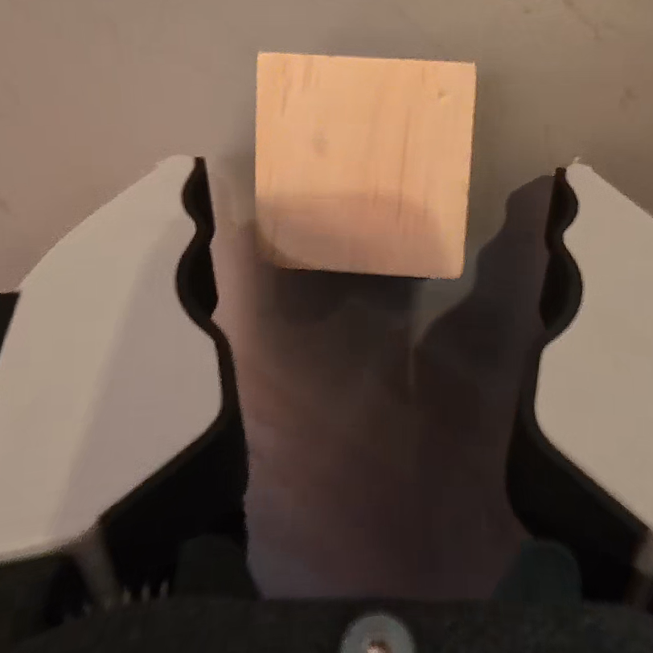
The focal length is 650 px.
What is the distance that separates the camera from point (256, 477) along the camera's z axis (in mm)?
182

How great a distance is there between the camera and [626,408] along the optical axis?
0.244 ft

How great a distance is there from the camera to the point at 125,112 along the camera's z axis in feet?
0.503

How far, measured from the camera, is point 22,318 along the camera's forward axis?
0.293 feet

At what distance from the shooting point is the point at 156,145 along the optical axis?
155mm

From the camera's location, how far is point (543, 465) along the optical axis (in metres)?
0.073

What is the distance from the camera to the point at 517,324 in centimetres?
15.8
